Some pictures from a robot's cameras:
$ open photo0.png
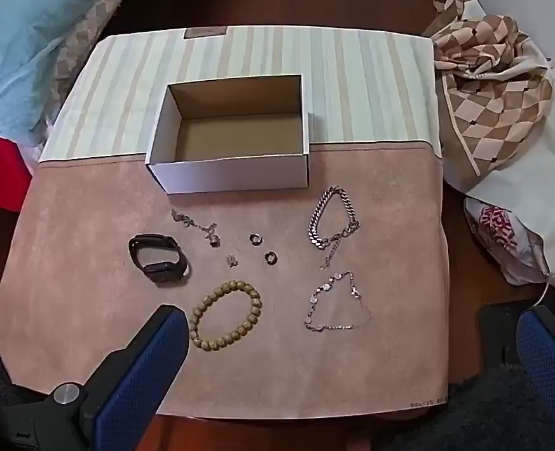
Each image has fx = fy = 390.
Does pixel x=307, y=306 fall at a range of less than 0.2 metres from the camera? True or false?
false
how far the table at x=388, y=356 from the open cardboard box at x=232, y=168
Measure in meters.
Approximately 0.258 metres.
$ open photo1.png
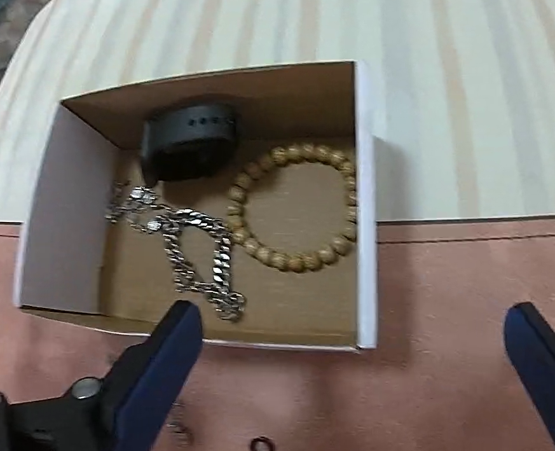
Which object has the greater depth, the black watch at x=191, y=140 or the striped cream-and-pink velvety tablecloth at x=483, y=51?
the striped cream-and-pink velvety tablecloth
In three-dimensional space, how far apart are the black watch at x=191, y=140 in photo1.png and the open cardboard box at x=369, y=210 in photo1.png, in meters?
It comes to 0.096 metres.
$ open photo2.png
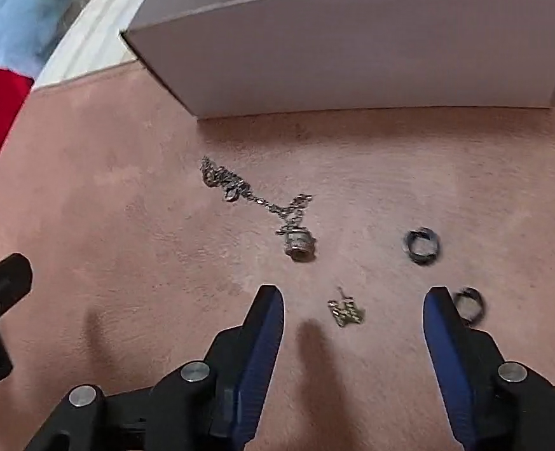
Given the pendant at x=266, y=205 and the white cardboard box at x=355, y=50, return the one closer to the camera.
The closer one is the white cardboard box.
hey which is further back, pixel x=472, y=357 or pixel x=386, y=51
Pixel x=386, y=51, I'd say.
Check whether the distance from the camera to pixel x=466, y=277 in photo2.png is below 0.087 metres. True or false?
false
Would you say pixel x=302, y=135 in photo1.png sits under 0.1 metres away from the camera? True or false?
false
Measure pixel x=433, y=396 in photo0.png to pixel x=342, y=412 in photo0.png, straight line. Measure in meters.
About 0.095 metres.
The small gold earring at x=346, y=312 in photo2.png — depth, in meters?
Looks like 0.141 metres.
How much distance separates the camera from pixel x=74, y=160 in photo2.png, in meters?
Looks like 0.237 metres.
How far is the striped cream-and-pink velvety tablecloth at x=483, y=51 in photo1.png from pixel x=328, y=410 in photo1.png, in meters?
My estimate is 0.243 metres.
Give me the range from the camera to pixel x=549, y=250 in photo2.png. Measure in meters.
0.119 metres from the camera.
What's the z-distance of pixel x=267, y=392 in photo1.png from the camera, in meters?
Roughly 0.201 metres.
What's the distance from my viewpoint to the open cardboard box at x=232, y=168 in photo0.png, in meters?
I'd say 0.424 metres.
